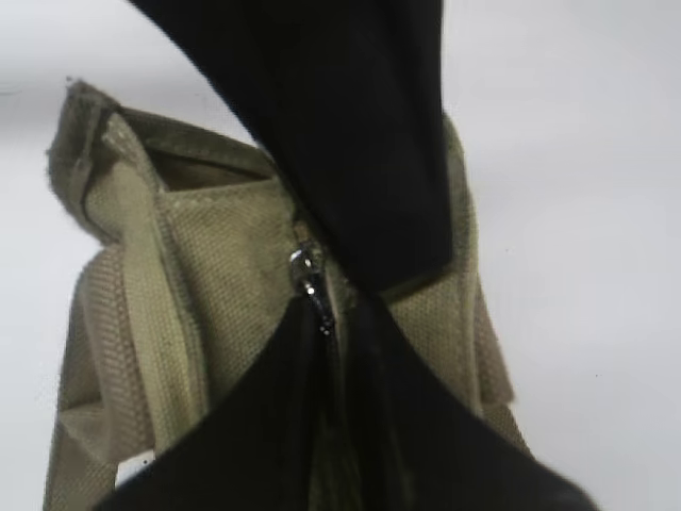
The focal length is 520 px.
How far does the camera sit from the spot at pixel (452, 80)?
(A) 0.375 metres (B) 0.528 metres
A
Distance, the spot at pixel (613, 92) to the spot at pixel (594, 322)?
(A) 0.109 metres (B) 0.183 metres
B
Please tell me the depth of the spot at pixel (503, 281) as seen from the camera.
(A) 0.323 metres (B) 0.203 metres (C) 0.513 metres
A
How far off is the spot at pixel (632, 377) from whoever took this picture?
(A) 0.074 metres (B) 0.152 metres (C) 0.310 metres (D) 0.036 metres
C
